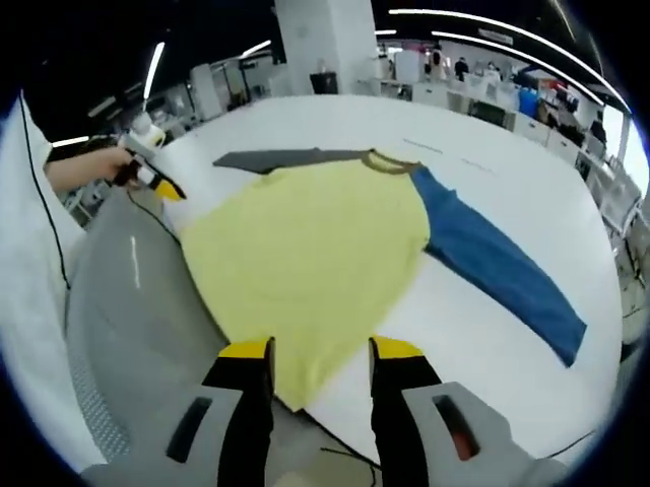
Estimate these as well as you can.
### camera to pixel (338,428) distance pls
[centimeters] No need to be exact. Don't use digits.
fourteen centimetres

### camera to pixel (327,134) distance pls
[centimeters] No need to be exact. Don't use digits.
sixty centimetres

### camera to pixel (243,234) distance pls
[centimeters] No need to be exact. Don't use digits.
thirty-three centimetres

